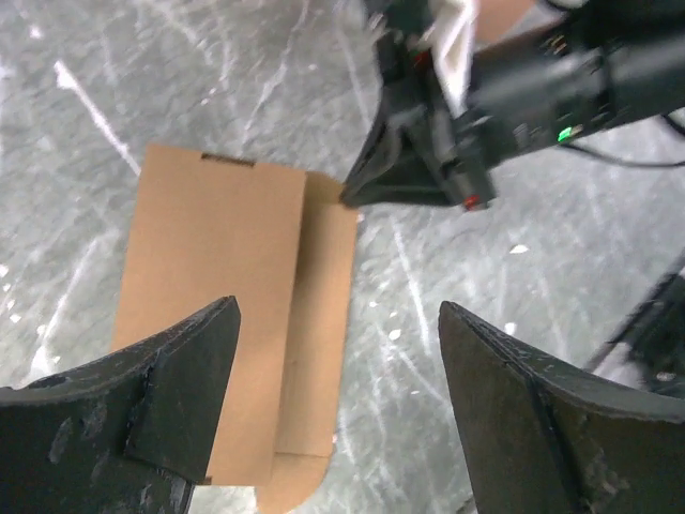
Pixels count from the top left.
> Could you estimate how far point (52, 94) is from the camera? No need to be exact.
281 mm
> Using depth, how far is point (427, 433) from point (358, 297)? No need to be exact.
116 mm
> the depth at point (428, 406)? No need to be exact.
321 mm
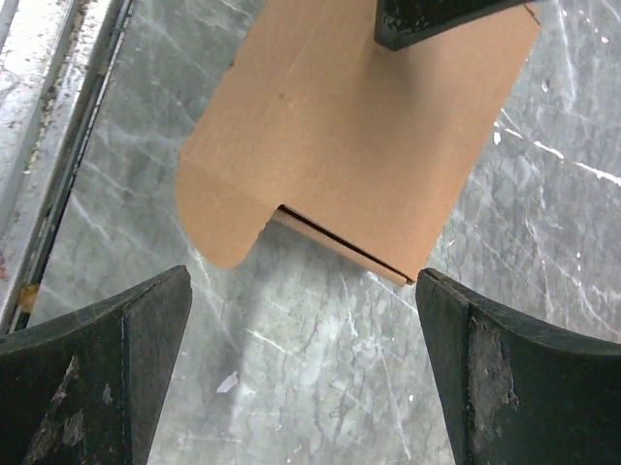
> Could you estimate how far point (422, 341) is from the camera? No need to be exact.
275 mm
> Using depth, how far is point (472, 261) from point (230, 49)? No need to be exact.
220 mm
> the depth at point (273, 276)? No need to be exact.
245 mm
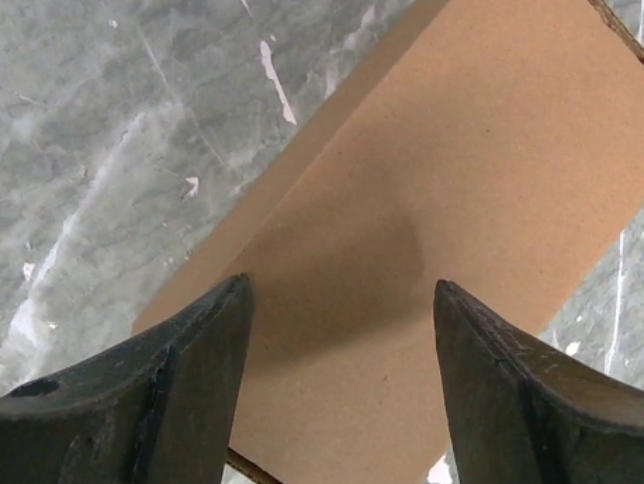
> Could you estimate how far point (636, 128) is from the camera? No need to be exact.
173 mm
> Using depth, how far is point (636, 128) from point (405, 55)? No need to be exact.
82 mm
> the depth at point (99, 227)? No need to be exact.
190 mm
